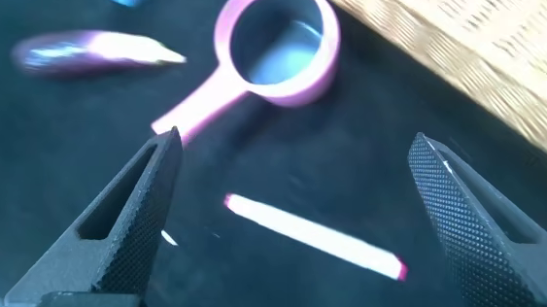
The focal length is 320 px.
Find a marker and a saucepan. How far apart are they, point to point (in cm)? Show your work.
Marker: at (314, 234), depth ≈ 27.1 cm
Saucepan: at (279, 47), depth ≈ 29.0 cm
Offset in the image plane ≈ 17.0 cm
Depth offset = 29.0 - 27.1 = 1.9 cm
Distance = √(offset in the image plane² + depth offset²) = √(17.0² + 1.9²) = 17.1 cm
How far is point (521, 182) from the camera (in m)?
0.24
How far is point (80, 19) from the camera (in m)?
0.35
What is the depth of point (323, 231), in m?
0.27
